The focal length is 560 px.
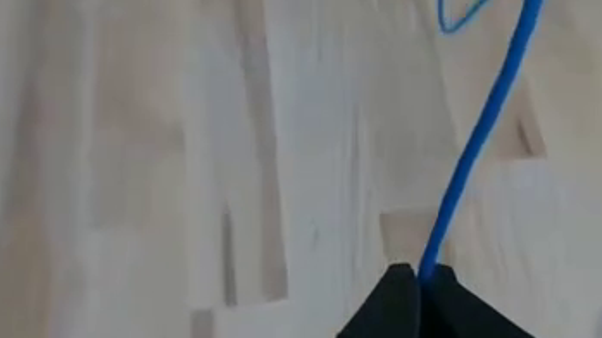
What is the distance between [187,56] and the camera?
0.973ft

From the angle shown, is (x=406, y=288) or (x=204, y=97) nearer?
(x=406, y=288)

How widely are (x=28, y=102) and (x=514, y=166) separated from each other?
0.24 meters

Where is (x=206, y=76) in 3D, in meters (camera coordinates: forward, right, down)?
(0.291, -0.046, -0.046)

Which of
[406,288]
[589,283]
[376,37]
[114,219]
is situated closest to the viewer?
[406,288]

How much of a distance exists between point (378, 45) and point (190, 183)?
11.9 centimetres

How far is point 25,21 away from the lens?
1.019ft

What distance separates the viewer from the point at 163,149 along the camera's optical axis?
27.5 centimetres

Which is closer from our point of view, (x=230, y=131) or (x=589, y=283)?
(x=589, y=283)

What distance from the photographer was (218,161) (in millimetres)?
271

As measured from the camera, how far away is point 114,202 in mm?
265

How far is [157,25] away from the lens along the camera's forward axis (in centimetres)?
30.5

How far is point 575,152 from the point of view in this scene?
10.31 inches

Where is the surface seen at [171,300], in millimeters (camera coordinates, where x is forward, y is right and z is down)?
(245, -55, 57)

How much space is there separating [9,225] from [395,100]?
188 mm

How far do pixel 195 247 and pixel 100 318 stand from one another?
4.8 centimetres

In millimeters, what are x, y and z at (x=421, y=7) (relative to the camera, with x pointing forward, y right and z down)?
(302, 66, -88)

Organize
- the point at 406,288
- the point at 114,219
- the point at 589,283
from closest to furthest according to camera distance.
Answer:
the point at 406,288 → the point at 589,283 → the point at 114,219

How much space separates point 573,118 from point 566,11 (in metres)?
0.07

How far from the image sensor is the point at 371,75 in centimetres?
28.6

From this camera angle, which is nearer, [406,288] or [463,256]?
[406,288]

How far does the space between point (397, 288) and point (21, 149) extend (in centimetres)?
24.0

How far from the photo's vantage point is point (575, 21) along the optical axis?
29.3cm
